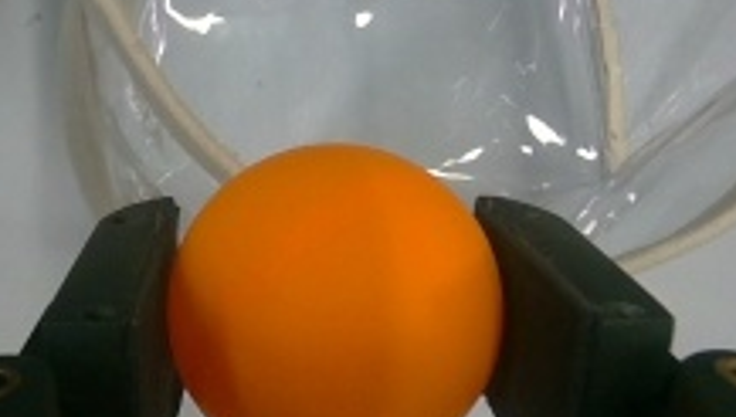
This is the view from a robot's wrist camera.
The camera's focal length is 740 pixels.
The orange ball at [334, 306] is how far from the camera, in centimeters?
8.6
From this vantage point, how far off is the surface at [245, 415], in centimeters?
8.9
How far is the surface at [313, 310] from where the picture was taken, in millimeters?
86
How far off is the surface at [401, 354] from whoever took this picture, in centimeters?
8.6
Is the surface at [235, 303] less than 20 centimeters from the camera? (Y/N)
Y
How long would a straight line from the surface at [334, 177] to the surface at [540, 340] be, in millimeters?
32
